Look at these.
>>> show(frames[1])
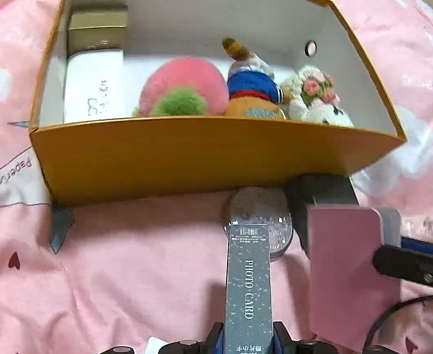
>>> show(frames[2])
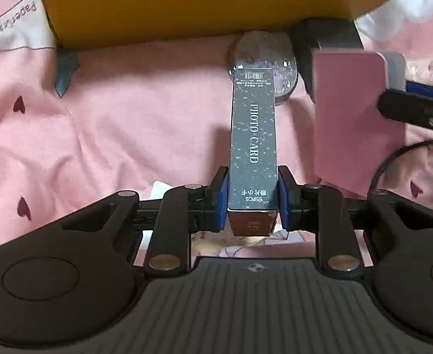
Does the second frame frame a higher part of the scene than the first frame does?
No
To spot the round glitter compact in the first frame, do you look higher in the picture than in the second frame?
No
